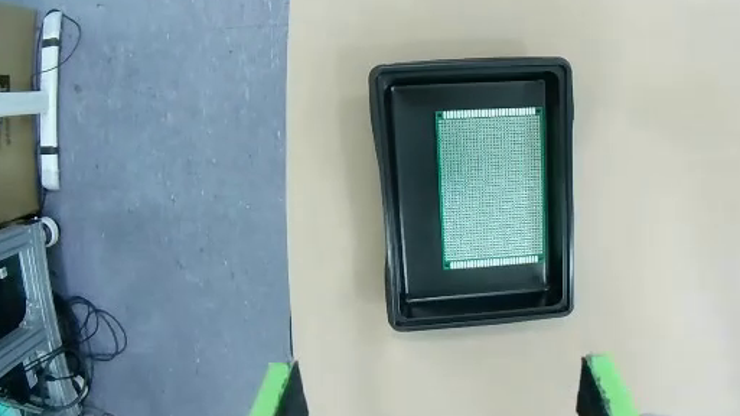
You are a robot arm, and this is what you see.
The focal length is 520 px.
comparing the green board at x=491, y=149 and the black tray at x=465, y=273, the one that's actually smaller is the green board.
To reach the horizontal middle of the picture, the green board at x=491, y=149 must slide left.
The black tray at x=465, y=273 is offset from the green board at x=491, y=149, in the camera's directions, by 1.8 cm to the left, 9.3 cm down and 1.8 cm forward.
